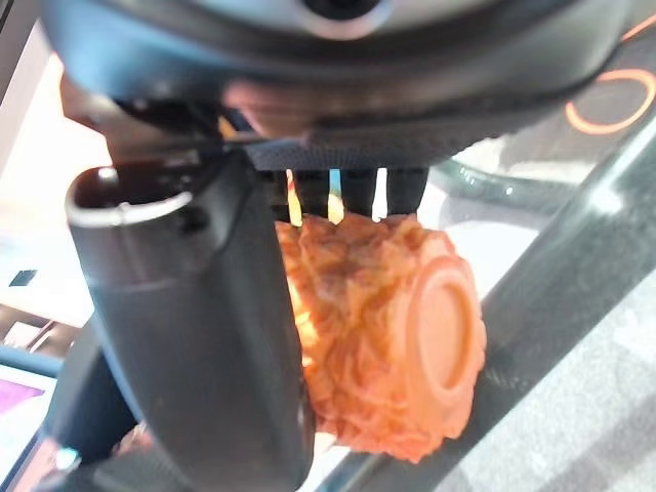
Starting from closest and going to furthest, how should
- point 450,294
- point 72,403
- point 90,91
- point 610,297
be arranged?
point 90,91
point 450,294
point 72,403
point 610,297

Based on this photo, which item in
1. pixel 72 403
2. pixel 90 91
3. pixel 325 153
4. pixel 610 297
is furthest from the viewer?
pixel 610 297

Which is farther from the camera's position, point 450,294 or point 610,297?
point 610,297

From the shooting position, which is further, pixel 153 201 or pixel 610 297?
pixel 610 297

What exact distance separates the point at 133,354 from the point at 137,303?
0.010 m

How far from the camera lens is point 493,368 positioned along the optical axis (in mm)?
226

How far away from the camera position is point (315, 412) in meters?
0.095

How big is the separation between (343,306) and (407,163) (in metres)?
0.044

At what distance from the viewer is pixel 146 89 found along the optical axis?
46 mm

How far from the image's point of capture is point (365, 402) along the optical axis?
95 millimetres

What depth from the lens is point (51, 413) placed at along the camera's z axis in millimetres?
131

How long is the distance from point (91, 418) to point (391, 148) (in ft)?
0.512

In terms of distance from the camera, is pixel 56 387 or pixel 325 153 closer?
pixel 325 153

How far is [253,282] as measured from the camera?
0.183 ft

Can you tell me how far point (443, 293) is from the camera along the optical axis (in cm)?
9.8

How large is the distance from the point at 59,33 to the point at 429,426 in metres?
0.126

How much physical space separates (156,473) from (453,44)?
6.45 inches

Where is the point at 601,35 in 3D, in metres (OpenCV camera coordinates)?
(0.038, -0.031, 0.043)

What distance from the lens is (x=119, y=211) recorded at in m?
0.044

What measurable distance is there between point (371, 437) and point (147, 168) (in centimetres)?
9.9

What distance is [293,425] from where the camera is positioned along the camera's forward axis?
7.3 centimetres

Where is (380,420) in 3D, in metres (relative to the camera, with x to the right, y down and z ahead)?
(0.017, 0.052, 0.098)

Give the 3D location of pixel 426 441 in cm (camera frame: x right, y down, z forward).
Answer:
(3.4, 6.3, 10.6)
